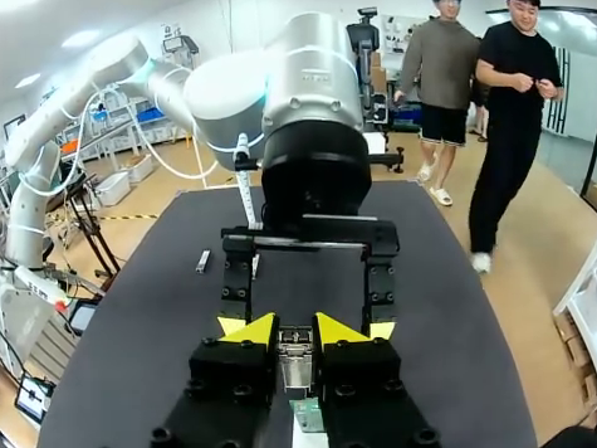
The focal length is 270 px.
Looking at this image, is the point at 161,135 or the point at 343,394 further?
the point at 161,135

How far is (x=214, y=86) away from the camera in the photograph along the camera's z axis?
261mm

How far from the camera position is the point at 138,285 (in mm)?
430

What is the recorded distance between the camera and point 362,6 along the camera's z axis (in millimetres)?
2664

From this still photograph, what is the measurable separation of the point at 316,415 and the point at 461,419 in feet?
0.635

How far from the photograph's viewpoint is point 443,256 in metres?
0.417

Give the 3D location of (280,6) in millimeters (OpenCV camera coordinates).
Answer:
(-265, -2960, 2725)

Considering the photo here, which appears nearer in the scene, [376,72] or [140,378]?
[140,378]

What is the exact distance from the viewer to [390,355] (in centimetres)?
7.6

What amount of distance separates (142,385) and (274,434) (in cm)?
19.2

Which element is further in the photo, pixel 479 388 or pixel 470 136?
pixel 470 136

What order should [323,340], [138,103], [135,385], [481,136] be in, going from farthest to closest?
[138,103] → [481,136] → [135,385] → [323,340]

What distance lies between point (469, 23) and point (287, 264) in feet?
15.218

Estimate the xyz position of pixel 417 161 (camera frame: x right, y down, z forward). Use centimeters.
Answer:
(122.1, -63.8, 247.8)

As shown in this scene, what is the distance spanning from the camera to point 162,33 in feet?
9.589

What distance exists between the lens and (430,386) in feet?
0.793

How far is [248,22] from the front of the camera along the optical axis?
9.407 feet

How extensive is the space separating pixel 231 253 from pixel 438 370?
0.279 metres

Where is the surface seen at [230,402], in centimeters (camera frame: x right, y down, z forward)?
(-2.0, 5.2, 6.3)

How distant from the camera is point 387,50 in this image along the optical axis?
304.6cm

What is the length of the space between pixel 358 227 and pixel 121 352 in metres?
0.392

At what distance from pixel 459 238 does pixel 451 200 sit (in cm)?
45.8

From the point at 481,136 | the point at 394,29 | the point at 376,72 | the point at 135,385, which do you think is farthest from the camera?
the point at 481,136
